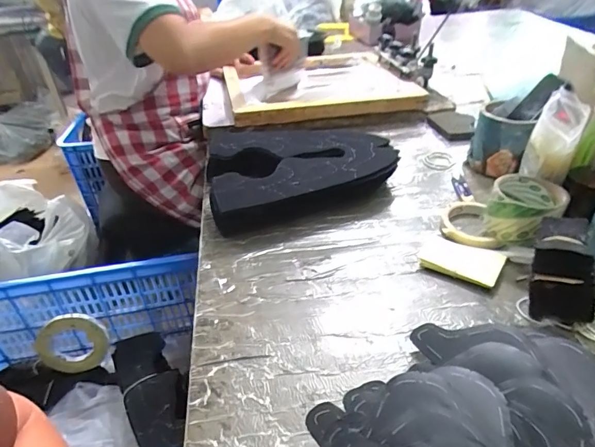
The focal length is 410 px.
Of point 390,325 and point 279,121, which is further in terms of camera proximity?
point 279,121

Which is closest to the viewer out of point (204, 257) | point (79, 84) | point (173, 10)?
point (204, 257)

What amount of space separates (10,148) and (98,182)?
1498 millimetres

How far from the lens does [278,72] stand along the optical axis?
0.936 metres

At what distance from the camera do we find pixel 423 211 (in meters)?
0.624

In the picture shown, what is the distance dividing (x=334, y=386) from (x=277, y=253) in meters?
0.207

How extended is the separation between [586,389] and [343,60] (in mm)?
978

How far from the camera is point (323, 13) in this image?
1.667 m

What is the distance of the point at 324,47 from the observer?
4.151ft

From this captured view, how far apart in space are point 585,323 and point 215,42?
69.8cm

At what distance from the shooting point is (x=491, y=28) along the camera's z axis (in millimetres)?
1541

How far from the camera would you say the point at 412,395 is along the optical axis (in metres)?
0.342

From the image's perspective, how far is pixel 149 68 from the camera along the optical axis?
78.6 centimetres

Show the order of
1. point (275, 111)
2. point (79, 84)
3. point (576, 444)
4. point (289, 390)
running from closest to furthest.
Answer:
point (576, 444)
point (289, 390)
point (275, 111)
point (79, 84)

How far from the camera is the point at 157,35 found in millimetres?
698

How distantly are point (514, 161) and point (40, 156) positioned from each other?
2.568m

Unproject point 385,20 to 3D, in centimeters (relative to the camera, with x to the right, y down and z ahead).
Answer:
(28.3, -64.9, 130.7)

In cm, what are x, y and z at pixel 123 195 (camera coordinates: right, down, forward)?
(-47.0, -7.4, 110.1)

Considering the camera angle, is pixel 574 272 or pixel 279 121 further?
pixel 279 121

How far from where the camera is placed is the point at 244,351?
0.429 meters

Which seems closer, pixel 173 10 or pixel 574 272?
pixel 574 272

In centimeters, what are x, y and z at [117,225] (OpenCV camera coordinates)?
(-44.7, 0.6, 101.4)

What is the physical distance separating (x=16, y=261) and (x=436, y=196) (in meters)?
1.232
